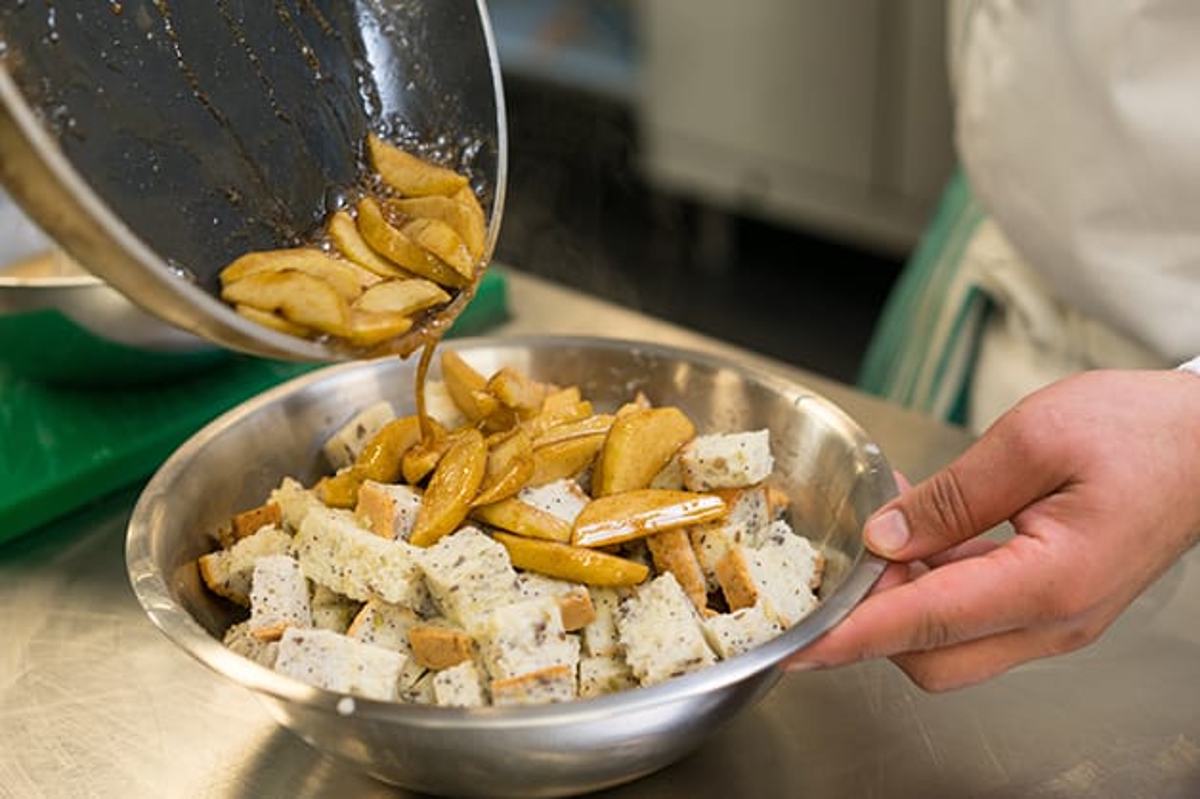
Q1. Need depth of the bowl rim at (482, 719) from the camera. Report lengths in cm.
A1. About 70.0 centimetres.

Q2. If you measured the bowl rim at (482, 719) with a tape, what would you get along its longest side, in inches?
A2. About 10.4 inches.

